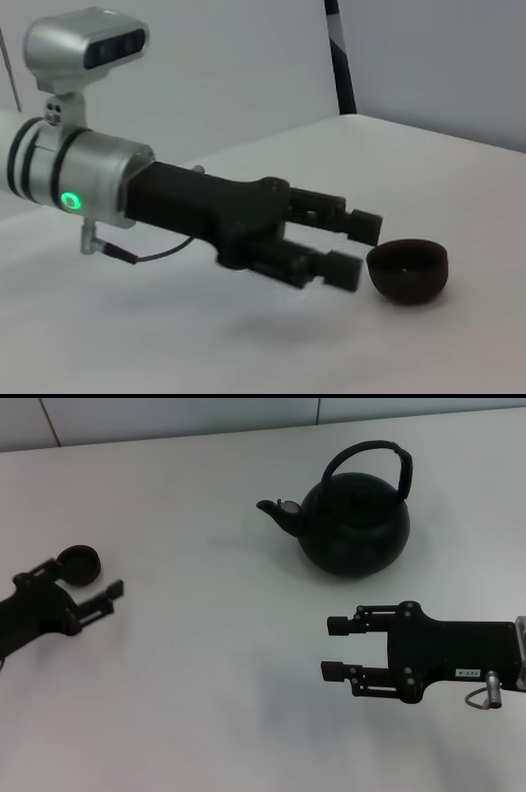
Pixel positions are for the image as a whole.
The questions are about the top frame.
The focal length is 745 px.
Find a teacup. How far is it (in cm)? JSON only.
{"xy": [410, 271], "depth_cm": 50.2}
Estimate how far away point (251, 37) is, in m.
0.902
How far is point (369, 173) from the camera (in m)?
0.744
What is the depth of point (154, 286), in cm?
59.5
